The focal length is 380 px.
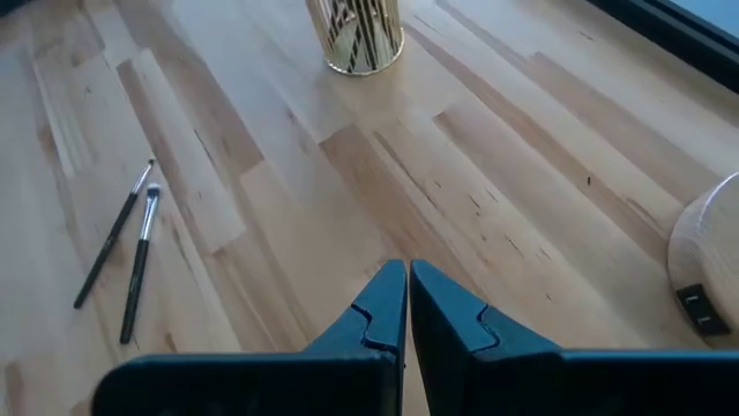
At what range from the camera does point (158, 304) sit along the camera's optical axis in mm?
295

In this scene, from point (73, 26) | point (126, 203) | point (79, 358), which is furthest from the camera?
point (73, 26)

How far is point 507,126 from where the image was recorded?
0.303 metres

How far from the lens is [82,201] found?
0.349 m

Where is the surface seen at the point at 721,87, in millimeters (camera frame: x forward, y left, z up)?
(283, -262, 93)

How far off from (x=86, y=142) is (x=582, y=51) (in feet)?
1.582

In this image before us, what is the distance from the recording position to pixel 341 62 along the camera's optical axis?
34.6cm

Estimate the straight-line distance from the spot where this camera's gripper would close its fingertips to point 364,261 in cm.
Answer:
17.2

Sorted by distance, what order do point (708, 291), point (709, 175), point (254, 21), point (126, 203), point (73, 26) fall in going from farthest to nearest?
point (73, 26) → point (254, 21) → point (126, 203) → point (709, 175) → point (708, 291)

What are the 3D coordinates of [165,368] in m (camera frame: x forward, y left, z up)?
(0.034, 0.019, -0.015)

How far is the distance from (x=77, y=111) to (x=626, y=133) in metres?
0.527

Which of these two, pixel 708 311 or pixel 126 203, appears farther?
pixel 126 203

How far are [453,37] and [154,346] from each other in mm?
363

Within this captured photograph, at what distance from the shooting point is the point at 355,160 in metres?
0.315

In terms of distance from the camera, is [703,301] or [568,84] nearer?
[703,301]

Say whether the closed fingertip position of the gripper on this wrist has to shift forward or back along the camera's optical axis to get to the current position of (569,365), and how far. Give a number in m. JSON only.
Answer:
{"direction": "back", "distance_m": 0.074}

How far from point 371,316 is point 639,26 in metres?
0.372

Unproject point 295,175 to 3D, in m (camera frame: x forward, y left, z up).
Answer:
(0.320, 0.070, 0.029)

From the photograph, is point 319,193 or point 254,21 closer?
point 319,193

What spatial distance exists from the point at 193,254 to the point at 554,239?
279mm

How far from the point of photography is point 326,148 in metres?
0.325

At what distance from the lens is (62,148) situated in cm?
38.2

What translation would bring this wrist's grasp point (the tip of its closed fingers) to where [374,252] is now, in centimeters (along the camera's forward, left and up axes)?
(17.1, 1.2, -1.4)

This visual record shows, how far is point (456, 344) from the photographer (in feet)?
0.213

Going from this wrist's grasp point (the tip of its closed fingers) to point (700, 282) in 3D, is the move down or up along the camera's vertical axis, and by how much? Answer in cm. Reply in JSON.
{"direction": "down", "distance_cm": 2.3}

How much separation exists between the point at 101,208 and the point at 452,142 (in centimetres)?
32.2

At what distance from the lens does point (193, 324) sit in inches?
11.15
